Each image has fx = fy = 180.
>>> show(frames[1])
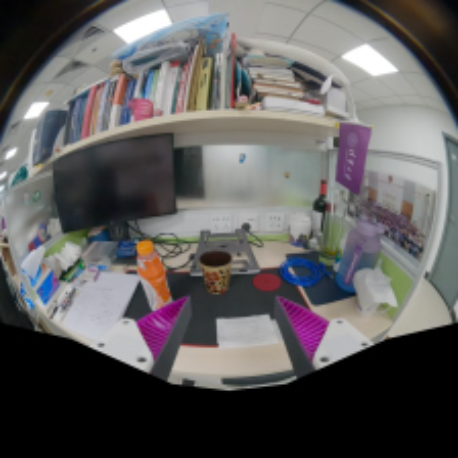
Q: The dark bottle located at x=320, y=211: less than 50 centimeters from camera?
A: No
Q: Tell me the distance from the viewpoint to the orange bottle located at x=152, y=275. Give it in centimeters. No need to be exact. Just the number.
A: 36
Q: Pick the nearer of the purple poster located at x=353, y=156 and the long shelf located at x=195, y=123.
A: purple poster
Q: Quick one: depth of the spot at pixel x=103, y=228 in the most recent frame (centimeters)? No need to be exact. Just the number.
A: 68
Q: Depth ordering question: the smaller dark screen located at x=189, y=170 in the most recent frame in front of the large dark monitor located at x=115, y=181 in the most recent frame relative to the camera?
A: No
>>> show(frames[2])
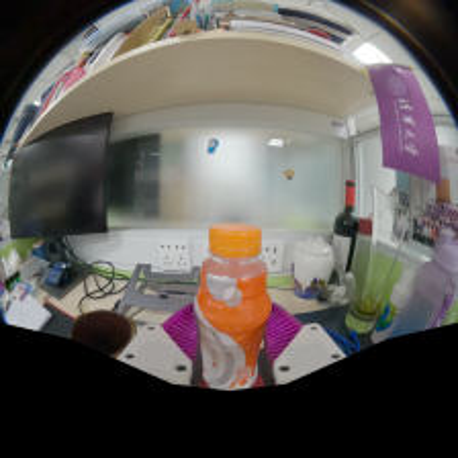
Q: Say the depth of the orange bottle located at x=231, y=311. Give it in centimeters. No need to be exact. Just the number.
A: 10
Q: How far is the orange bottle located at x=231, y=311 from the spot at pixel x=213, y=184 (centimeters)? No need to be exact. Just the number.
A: 37
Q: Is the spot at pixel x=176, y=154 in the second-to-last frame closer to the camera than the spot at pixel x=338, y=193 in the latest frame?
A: No
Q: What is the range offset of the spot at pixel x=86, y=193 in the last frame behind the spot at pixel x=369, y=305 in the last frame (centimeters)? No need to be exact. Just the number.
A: 10
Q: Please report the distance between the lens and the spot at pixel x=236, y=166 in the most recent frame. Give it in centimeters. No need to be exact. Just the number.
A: 42
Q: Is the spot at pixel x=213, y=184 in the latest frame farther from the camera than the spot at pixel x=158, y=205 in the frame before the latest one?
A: No
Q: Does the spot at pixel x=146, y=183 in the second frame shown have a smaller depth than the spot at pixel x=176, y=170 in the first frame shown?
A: Yes
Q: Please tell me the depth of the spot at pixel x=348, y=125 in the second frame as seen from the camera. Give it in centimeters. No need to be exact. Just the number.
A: 36
